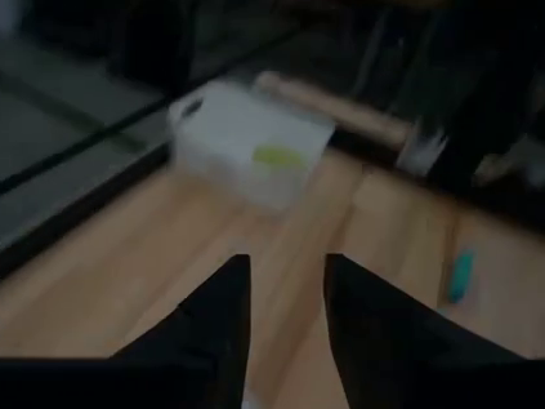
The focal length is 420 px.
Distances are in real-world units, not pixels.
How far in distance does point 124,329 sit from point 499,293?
0.43 metres

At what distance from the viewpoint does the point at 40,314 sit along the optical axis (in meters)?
0.37

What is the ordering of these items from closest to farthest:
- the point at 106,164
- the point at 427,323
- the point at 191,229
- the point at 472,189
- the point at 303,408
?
the point at 427,323
the point at 303,408
the point at 191,229
the point at 472,189
the point at 106,164

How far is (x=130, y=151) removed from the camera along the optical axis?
6.553 feet

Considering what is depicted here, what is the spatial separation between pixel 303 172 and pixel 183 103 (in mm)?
191

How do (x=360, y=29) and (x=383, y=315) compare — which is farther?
(x=360, y=29)

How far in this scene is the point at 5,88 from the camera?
86.95 inches

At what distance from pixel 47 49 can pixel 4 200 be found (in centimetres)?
150.0

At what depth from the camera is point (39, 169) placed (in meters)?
1.77

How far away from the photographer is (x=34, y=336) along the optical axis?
35.3cm

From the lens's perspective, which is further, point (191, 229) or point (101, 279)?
point (191, 229)

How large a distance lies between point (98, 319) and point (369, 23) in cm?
287.2

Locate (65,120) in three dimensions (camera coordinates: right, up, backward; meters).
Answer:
(-1.068, 0.431, -2.087)

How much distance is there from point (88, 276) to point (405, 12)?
9.081 ft

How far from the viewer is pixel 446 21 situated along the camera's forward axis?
2352mm

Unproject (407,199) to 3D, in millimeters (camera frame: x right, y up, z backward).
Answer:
(200, 8, -631)

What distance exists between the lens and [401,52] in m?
2.91

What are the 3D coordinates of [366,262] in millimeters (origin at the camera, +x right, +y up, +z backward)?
(113, -70, -511)

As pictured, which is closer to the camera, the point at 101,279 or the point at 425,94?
the point at 101,279

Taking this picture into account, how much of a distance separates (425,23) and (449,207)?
227.1 cm

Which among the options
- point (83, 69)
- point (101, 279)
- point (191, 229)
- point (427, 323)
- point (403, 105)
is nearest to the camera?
point (427, 323)

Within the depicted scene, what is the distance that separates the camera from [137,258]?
0.44m

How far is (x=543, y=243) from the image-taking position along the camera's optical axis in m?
0.61
